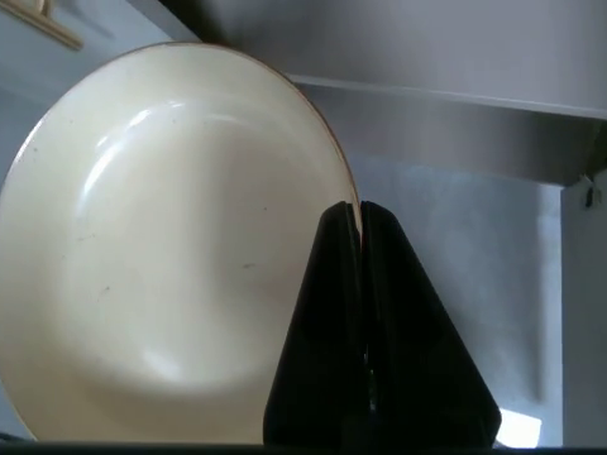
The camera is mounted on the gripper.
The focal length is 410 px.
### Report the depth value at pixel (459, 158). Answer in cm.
60.1cm from the camera.

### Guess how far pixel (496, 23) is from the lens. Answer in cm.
Roughly 34.1cm from the viewpoint.

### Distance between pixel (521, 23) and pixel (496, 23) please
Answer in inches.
The distance is about 0.8in.

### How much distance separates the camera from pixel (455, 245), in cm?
Roughly 73.4cm from the viewpoint.

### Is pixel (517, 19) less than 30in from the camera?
Yes

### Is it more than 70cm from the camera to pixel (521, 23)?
No

